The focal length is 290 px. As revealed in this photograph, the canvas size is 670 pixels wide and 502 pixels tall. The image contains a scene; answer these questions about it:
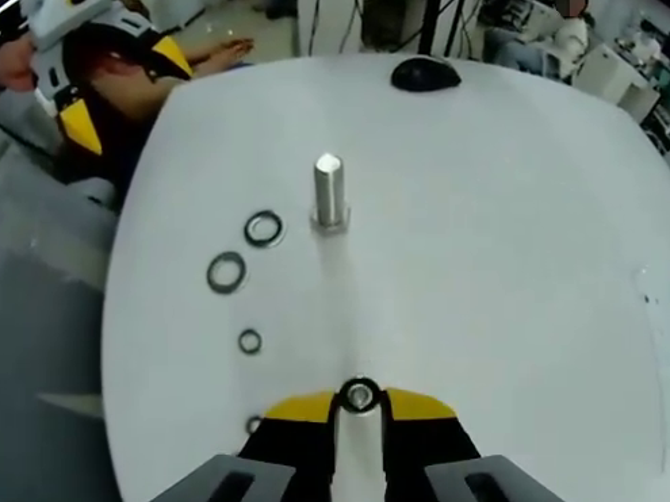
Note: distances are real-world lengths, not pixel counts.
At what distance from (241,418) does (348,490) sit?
0.09 m

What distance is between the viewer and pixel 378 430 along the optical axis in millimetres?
161

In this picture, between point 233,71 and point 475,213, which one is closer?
point 475,213

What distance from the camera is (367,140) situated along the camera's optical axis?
285 mm

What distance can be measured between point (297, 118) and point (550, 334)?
340 mm

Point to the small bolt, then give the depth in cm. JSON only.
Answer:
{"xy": [360, 397], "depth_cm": 11.8}

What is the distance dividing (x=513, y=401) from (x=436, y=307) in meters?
0.10

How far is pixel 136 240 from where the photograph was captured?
0.24 meters

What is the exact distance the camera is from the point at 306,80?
351mm

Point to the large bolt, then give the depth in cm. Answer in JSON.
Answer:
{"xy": [329, 194], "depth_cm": 19.4}

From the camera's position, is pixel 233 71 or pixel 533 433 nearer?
pixel 533 433

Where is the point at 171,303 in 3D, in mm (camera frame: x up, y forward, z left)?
(-42, 205, 135)

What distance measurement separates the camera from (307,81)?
34.9cm

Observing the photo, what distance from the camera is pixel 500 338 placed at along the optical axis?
7.33 inches

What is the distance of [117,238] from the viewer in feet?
0.78

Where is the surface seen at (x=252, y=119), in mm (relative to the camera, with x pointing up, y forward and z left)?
(158, 309, 100)

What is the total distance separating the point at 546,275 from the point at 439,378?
5.60 inches

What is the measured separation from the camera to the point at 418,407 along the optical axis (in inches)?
3.23

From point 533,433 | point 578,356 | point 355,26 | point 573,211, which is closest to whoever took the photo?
point 533,433
